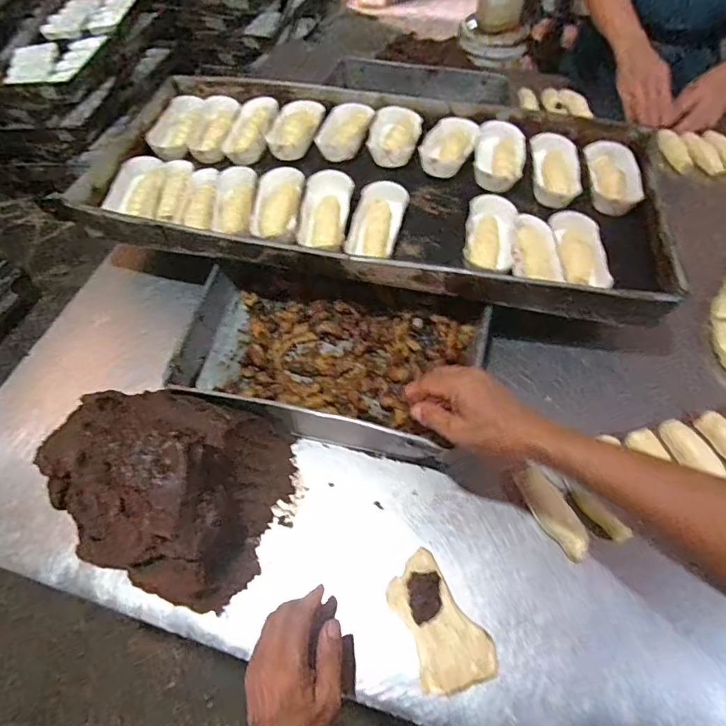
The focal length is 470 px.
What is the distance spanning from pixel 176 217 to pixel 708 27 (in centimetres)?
120.3

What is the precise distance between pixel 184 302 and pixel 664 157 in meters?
0.898

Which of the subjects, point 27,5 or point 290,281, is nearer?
point 290,281

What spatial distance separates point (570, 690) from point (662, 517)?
21.0 centimetres

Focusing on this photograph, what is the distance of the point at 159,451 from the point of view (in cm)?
44.4

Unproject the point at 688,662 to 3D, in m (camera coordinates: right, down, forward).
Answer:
(0.314, 0.288, 0.450)

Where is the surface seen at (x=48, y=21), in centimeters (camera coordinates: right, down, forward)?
(-128.1, -139.1, 190.2)

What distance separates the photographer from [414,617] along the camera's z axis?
46.3 cm

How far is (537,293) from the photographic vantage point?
0.580 metres

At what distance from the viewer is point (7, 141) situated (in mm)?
1765

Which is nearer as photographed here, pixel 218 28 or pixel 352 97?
pixel 352 97

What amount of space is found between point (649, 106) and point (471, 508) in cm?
86.4

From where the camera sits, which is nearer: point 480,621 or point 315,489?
point 480,621

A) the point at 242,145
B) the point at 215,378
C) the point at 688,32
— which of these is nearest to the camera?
the point at 215,378

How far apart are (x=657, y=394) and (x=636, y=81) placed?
657mm

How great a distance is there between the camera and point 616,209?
0.689 metres

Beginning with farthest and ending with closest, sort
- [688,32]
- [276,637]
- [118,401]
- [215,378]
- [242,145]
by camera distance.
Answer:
[688,32] → [242,145] → [215,378] → [118,401] → [276,637]

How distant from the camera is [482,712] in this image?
1.431 ft

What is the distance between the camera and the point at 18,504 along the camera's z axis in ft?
1.812

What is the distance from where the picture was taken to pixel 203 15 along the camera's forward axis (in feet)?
6.756

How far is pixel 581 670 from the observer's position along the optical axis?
1.472 feet

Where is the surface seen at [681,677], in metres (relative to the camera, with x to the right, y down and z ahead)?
(0.302, 0.299, 0.443)

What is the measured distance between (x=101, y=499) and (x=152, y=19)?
232.4 centimetres
